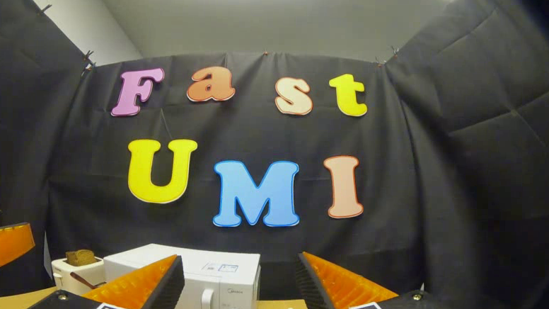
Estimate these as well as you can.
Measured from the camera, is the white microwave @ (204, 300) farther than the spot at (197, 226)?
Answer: nope
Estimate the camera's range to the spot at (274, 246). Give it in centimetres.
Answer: 83 centimetres
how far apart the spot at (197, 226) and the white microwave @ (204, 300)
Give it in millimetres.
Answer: 489 millimetres
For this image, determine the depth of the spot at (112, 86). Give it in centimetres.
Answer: 102 centimetres
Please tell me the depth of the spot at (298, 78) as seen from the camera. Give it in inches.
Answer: 44 inches
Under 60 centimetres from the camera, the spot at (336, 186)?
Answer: nope
